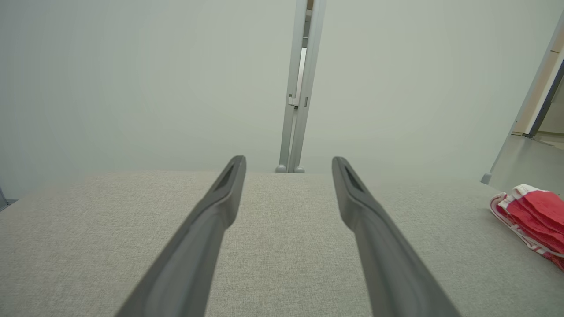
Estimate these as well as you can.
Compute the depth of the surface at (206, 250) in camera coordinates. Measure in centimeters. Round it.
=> Approx. 7 centimeters.
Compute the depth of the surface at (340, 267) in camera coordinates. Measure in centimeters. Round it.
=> Approx. 27 centimeters.
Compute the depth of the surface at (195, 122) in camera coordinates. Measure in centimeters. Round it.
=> Approx. 70 centimeters.
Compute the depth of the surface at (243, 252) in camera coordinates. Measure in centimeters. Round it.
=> Approx. 27 centimeters.
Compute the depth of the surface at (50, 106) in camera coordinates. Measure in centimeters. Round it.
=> Approx. 61 centimeters.
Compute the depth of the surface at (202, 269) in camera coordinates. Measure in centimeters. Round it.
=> Approx. 6 centimeters.
